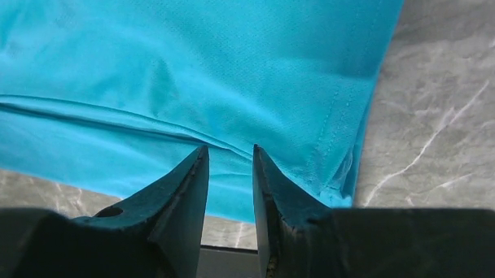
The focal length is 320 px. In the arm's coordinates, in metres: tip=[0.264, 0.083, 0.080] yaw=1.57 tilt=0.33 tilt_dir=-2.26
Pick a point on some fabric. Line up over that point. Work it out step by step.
Fabric: at (117, 64)
Going straight down, the gripper lands at: (258, 86)
Gap right in the image ≈ -0.099 m
Gap up in the image ≈ -0.001 m
Image right, in the arm's axes = (cos(yaw), sin(yaw)) = (cos(1.57), sin(1.57)) = (0.001, 1.000)
Image up, in the arm's axes = (-sin(yaw), cos(yaw)) = (-1.000, 0.001)
Move = gap right × image right + gap up × image up = -0.099 × (0.001, 1.000) + (-0.001) × (-1.000, 0.001) = (0.001, -0.099) m
Goal = tip + move = (0.264, 0.083) + (0.001, -0.099) = (0.265, -0.016) m
Distance to move = √(0.001² + (-0.099)²) = 0.099 m
Lined up to begin with (within 0.02 m)? 0.099 ≥ 0.02, so no
